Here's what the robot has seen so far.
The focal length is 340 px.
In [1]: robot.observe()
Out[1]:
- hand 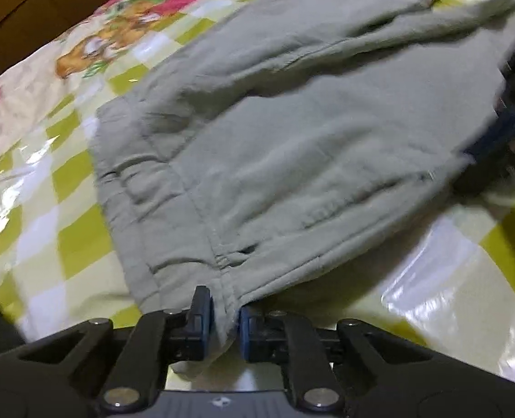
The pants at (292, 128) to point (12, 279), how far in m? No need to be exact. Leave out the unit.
0.27

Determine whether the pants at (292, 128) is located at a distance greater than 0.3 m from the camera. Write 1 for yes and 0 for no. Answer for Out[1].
0

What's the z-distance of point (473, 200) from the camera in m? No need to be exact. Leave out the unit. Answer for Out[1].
0.16

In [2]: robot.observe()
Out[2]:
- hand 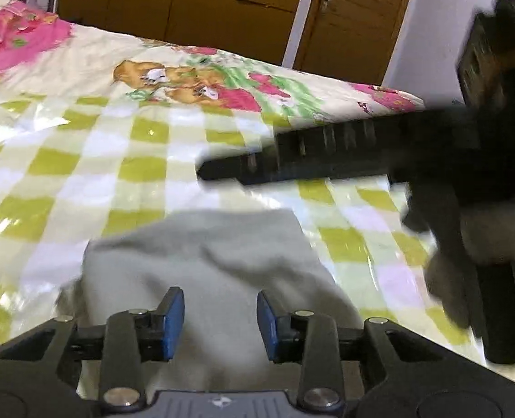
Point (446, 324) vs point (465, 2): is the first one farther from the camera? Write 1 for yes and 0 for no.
0

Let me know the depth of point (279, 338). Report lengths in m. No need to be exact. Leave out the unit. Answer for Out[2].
0.10

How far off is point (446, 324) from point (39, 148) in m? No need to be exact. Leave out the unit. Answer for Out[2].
0.52

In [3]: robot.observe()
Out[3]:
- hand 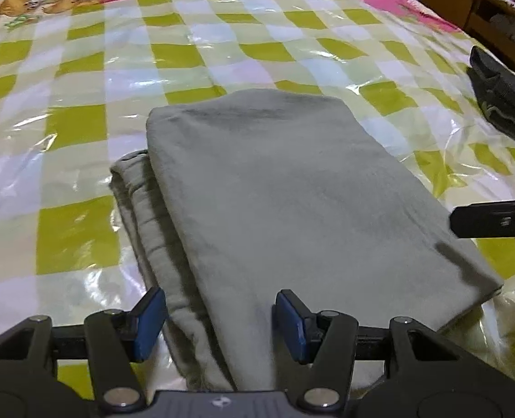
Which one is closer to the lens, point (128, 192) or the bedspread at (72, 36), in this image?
point (128, 192)

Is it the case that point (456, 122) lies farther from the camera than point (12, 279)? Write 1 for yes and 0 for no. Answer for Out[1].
0

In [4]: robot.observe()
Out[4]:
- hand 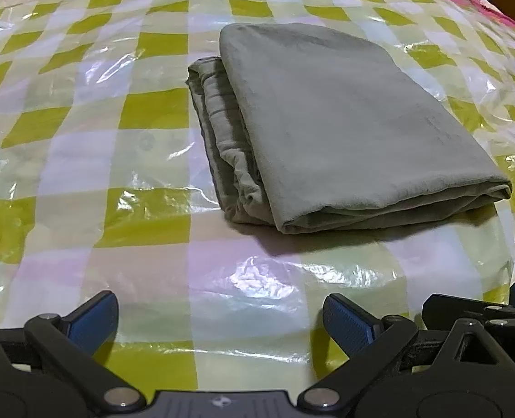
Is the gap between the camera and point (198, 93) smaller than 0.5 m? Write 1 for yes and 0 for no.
1

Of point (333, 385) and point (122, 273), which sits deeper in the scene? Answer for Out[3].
point (122, 273)

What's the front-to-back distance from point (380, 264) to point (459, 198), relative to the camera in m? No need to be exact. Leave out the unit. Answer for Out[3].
0.09

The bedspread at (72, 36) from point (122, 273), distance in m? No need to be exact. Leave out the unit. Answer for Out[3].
0.37

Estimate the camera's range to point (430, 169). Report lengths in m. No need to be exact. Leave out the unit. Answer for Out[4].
0.19

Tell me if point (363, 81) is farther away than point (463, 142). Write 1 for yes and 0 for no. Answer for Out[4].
1

